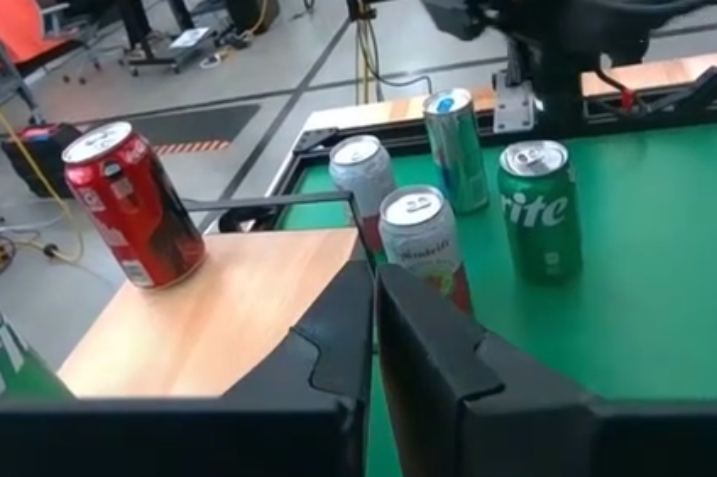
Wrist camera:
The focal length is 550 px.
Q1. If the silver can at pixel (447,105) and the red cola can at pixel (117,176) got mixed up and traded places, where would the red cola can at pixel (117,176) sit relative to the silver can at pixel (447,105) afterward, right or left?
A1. right

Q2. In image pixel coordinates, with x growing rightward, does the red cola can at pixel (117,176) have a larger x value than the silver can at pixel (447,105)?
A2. no

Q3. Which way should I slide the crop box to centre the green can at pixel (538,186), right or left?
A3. right

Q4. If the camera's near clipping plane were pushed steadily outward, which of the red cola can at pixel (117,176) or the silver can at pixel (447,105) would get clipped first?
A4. the red cola can

